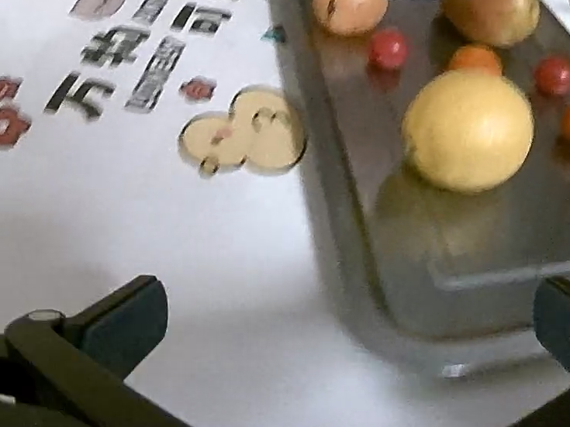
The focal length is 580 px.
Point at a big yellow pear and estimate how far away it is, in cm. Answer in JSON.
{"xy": [468, 131], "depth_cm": 25.0}
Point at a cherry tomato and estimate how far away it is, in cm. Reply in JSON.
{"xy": [390, 47], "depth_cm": 33.6}
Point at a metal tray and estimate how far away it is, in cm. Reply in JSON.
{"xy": [437, 274], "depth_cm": 24.1}
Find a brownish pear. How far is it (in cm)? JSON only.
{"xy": [493, 8], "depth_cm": 35.3}
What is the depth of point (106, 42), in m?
0.316
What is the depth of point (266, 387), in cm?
18.9
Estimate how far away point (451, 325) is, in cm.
22.1
